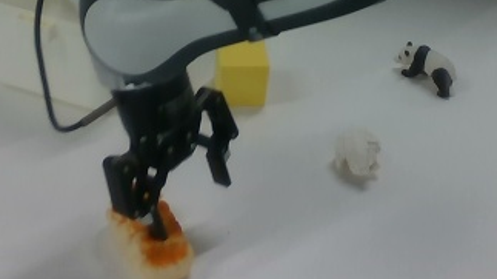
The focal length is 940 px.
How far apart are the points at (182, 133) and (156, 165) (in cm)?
4.0
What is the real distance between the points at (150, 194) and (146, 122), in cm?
7.6
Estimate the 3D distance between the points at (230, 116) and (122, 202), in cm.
13.8
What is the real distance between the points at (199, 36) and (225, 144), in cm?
29.8
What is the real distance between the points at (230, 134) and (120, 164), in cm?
13.6
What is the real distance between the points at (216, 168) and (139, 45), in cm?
31.5
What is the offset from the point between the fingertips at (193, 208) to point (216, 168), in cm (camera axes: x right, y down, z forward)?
2.3, -3.7, 1.9
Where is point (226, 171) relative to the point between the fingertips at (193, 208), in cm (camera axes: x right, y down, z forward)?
3.4, -3.5, 1.2
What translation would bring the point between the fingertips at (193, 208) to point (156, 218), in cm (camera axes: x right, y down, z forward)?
-3.3, -0.2, -4.8
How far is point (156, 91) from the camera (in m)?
0.841
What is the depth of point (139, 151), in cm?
87.1
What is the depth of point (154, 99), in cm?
84.3
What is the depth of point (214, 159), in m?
0.952
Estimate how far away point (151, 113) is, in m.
0.849
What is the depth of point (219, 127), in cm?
95.9
